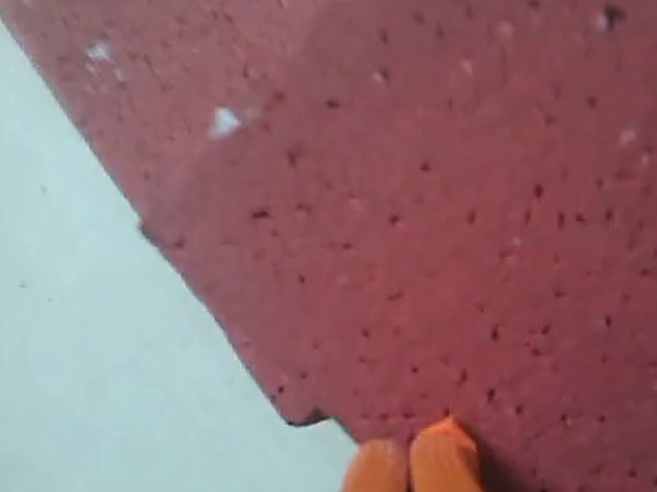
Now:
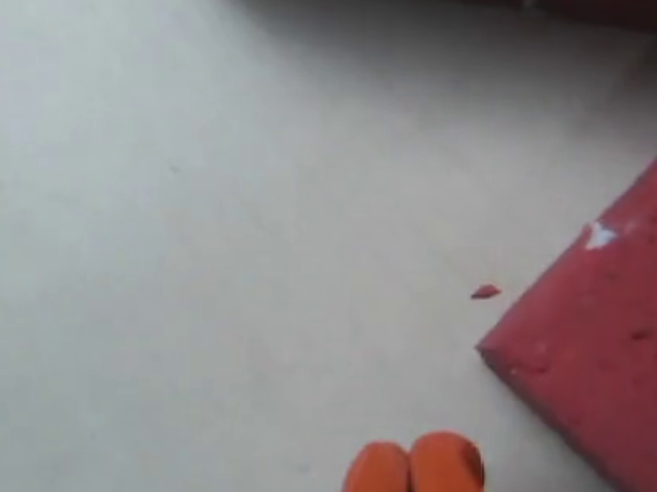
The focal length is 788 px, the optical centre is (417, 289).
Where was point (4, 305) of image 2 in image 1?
[61, 304]
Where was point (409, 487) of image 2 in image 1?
on the gripper
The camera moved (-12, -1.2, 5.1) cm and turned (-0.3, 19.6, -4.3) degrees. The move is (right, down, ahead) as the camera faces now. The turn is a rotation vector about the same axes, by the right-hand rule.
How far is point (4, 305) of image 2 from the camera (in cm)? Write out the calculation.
Match in image 1: (61, 304)
Lens distortion: small
With the camera's turn undone = (61, 304) rotated by (0.3, -19.6, 4.3) degrees = (-341, 257)
Parallax in x = -341 - 4 = -345 px
Pixels from centre = -341 - 417 = -758 px
Depth = (focal length · move right - pixels from centre · move ahead) / parallax = (788 · (-12) - (-758) · 5.1) / (-345) = (-9456 - (-3865.8)) / (-345) = -5590.2 / (-345) = 16.2 cm
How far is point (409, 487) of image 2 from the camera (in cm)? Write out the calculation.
Match in image 1: it moves with the camera, so can't triangulate
Estimated depth ≈ 10.0 cm
